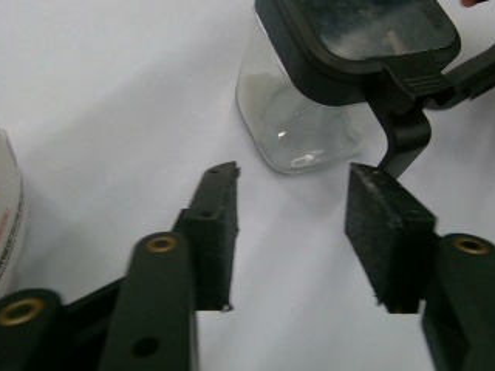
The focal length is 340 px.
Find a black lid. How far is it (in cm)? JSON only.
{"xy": [341, 40], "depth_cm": 13.1}
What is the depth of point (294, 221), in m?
0.18
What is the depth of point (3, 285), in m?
0.13
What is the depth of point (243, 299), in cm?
16.2
